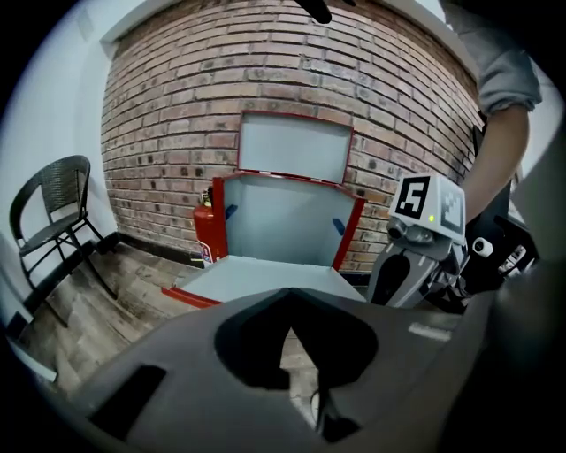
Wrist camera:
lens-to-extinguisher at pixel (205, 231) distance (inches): 14.8
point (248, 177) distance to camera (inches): 16.7
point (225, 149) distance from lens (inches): 16.0
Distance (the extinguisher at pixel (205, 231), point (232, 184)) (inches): 6.6
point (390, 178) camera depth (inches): 17.0
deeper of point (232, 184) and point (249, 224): point (249, 224)
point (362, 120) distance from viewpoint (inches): 13.7
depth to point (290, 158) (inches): 16.1
